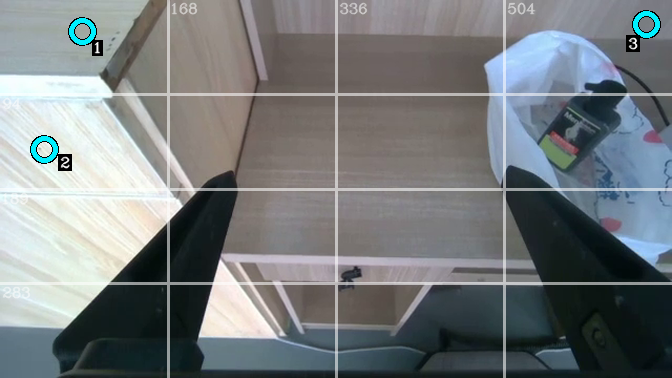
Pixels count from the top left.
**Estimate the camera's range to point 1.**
26.1 cm.

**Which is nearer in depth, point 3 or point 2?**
Point 2.

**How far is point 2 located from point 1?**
10.8 cm.

